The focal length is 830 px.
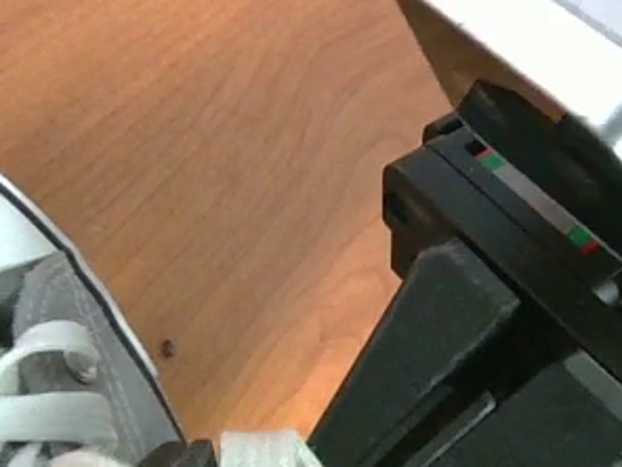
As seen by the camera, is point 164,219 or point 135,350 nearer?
point 135,350

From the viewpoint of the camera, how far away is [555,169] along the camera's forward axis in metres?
0.102

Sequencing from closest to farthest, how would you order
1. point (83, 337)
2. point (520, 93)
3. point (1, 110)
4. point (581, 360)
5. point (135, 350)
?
1. point (520, 93)
2. point (581, 360)
3. point (83, 337)
4. point (135, 350)
5. point (1, 110)

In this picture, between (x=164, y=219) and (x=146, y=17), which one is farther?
(x=146, y=17)

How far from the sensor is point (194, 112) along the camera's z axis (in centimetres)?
29.1

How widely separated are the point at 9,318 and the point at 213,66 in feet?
0.483

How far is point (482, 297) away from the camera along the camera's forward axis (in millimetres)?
134

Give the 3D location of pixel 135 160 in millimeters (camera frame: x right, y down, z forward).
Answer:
(-55, -23, 270)

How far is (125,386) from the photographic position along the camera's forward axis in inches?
7.56

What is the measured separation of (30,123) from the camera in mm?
256

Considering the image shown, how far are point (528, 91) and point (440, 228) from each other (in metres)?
0.061

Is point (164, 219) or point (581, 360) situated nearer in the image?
point (581, 360)

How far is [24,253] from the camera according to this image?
0.642 ft

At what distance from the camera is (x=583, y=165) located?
0.298 feet

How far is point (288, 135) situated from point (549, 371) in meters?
0.201

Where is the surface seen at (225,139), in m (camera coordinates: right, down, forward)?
(-0.029, -0.033, 0.294)

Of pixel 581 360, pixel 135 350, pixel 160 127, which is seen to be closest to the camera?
pixel 581 360

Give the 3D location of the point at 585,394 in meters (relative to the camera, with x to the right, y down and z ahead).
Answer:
(0.042, 0.024, 0.122)

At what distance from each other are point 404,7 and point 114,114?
0.187 metres

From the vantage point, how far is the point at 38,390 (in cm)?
17.2

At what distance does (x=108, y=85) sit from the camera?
277mm

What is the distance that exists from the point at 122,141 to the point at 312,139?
0.076 meters

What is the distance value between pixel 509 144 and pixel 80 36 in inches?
8.05
